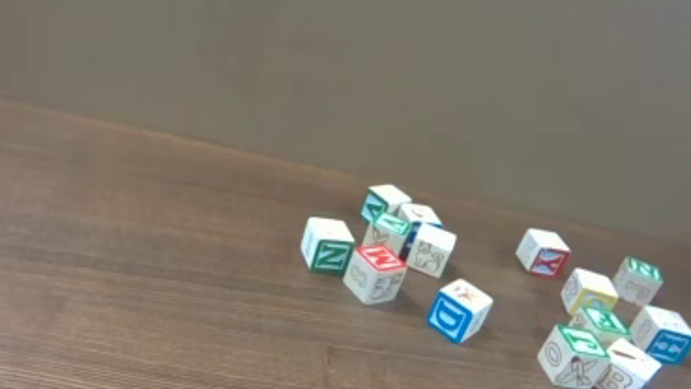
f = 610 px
Prompt: does the spot at pixel 324,100 sit further than 30 cm away from the lens
Response: yes

Prompt: Depth of the spot at pixel 167,143 from the viewer?
Response: around 57.7 cm

Prompt: Distance of the spot at pixel 315,298 from camera < 20 cm?
Response: no

Prompt: Would you say the spot at pixel 257,146 sits under 50 cm away from the camera?
Response: no

Prompt: What's the additional depth of the spot at pixel 184,281 compared with the spot at pixel 68,339?
Response: around 7.6 cm

